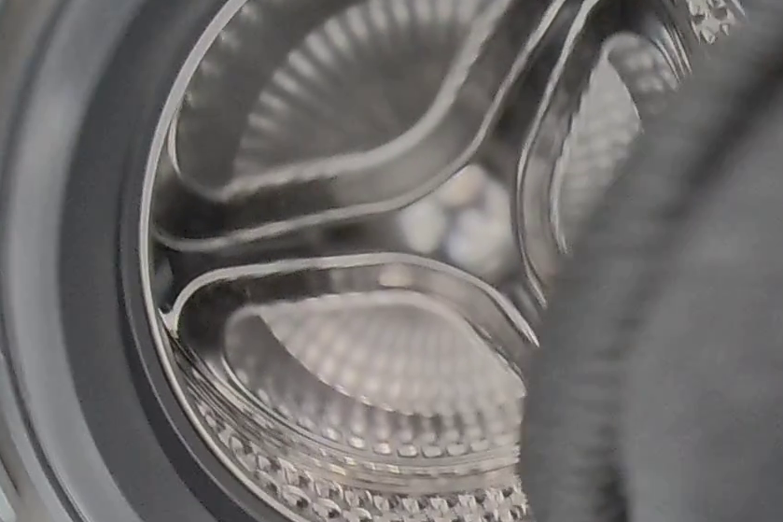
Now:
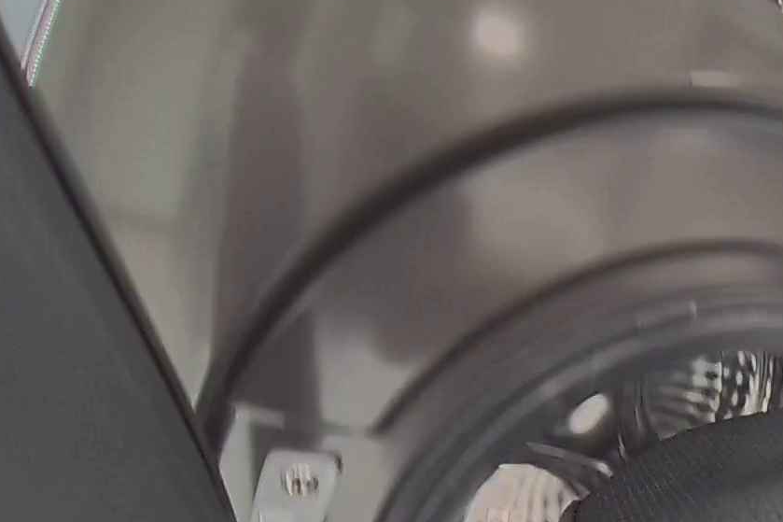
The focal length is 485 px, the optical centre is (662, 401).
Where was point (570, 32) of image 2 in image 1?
out of view
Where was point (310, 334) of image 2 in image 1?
moved
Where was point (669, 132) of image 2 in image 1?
out of view
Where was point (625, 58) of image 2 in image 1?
out of view
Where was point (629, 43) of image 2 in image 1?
out of view
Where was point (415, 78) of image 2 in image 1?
out of view
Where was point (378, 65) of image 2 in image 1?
out of view
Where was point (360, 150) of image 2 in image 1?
out of view
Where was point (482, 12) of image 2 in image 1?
out of view
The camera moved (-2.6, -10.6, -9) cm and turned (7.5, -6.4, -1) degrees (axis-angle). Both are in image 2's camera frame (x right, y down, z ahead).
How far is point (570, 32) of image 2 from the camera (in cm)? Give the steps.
Match in image 1: out of view, so can't triangulate
Estimated depth ≈ 11.1 cm
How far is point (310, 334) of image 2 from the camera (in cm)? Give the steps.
Match in image 1: it moved, so can't triangulate
Estimated depth ≈ 11.7 cm
